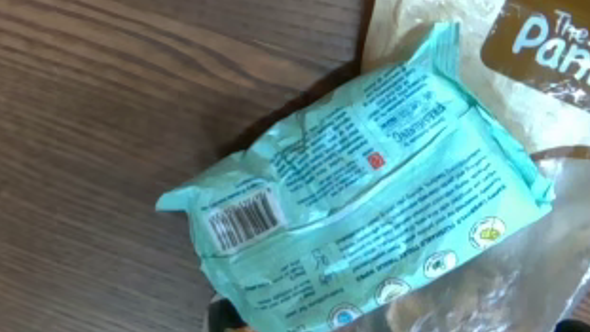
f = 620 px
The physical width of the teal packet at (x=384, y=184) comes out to 73 millimetres.
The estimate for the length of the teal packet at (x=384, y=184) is 113 millimetres.
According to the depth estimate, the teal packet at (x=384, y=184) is 214 millimetres from the camera.
